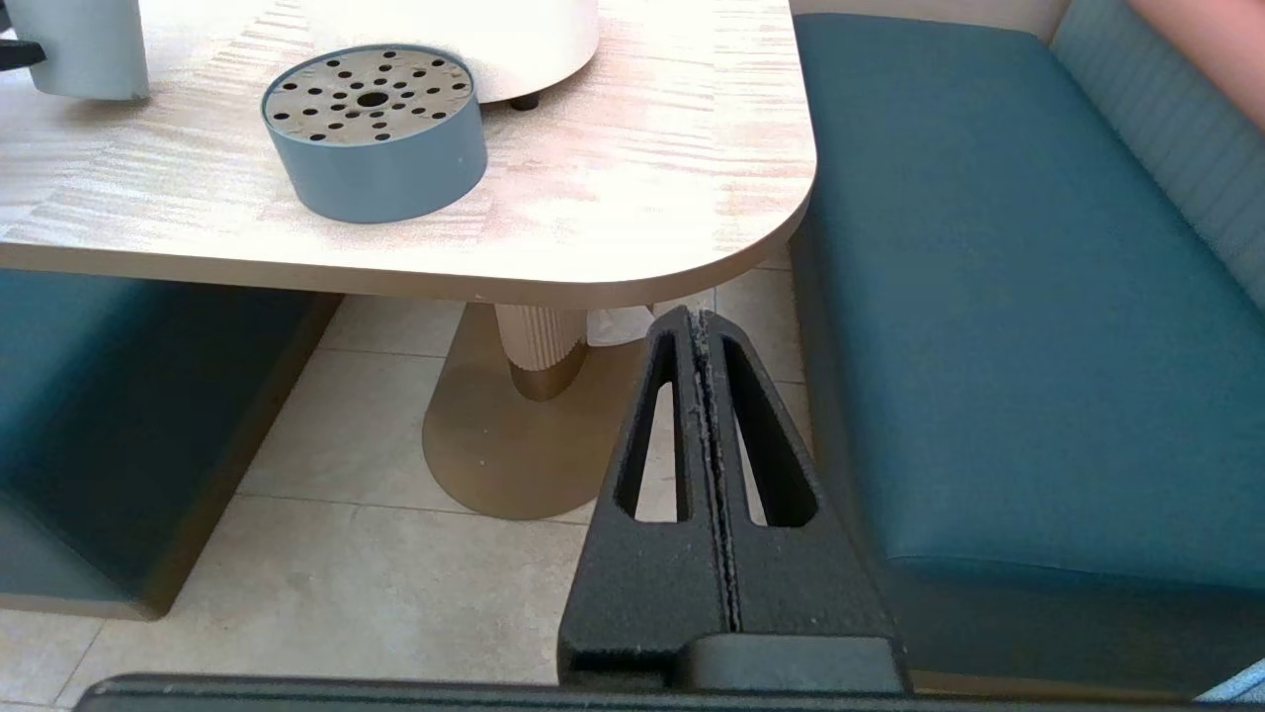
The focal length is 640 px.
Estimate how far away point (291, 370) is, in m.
1.17
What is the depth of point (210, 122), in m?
0.44
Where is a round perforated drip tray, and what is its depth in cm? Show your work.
Location: (379, 92)
Edges: (264, 110), (470, 80)
Size in the image = √((470 − 264)² + (110 − 80)²) = 208 px
True size ≈ 11.7 cm
Depth = focal length × true size ÷ size in the image = 640 × 11.7 ÷ 208 = 36.0 cm
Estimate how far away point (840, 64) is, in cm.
116.2
